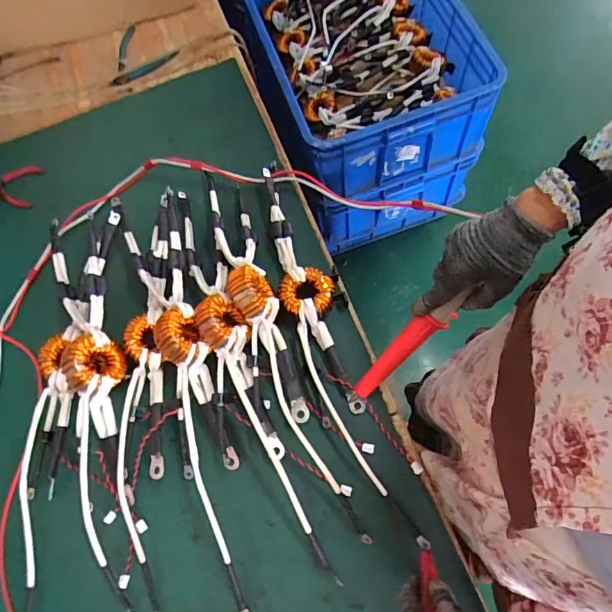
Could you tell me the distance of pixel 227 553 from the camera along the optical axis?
0.525 m

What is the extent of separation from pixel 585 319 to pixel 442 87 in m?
0.993

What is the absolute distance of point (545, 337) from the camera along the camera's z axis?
0.292 meters

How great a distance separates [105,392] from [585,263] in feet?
1.837

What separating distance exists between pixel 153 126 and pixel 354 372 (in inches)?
23.30

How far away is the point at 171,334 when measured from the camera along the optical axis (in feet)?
1.907

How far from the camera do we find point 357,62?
43.59 inches

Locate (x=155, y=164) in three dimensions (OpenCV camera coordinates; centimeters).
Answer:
(-24.9, -23.3, 76.6)

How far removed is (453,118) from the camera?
963mm

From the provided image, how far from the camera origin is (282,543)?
1.789 feet

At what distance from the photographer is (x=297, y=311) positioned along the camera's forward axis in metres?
0.630

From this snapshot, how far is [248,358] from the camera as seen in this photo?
0.581 metres

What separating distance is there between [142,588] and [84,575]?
76 mm

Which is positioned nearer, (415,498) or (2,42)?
(415,498)

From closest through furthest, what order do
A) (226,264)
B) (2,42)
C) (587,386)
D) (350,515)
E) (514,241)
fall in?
(587,386) → (514,241) → (350,515) → (226,264) → (2,42)

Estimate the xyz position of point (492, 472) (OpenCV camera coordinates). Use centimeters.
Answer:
(17.2, 15.4, 40.1)

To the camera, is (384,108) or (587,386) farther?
(384,108)

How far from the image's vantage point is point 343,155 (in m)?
0.961

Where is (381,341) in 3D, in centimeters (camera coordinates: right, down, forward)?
(24.4, 11.6, 143.4)

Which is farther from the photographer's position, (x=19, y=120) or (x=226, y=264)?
(x=19, y=120)

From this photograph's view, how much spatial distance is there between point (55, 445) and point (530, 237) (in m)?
0.645

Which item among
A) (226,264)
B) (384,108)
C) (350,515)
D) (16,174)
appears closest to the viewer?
(350,515)

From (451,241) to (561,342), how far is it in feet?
0.696
